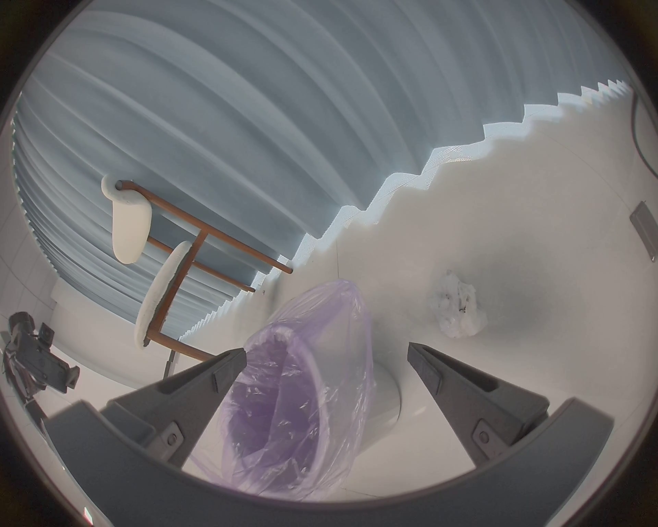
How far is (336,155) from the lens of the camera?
1.473 feet

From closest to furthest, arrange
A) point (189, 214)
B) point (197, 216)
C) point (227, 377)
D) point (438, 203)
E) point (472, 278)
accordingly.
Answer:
point (227, 377) → point (472, 278) → point (438, 203) → point (189, 214) → point (197, 216)

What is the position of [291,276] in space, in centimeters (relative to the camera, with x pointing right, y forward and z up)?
(-16.2, 77.6, -5.2)

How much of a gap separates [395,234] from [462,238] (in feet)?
0.602

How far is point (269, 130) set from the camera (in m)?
0.430

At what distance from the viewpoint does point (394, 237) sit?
0.485 metres

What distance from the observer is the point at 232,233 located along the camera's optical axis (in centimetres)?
66.3

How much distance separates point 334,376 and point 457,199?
49.4 cm

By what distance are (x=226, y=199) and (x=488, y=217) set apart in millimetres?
775

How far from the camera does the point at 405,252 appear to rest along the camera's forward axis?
0.439 m

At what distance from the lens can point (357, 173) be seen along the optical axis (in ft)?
1.669

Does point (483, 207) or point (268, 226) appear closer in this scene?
point (483, 207)

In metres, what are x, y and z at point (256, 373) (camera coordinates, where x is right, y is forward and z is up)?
(-0.123, 0.261, -0.186)

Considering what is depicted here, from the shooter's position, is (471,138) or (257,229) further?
(257,229)

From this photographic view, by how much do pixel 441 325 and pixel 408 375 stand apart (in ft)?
0.390

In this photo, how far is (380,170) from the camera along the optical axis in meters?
0.553

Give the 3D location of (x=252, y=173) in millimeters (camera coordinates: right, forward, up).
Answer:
(-226, 471, 269)

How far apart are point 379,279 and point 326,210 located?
33.9 centimetres

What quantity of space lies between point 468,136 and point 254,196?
741 mm

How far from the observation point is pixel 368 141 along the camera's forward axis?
474mm

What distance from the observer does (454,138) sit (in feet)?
1.316

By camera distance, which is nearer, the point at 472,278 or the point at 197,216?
the point at 472,278

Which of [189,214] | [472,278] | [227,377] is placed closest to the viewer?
[227,377]
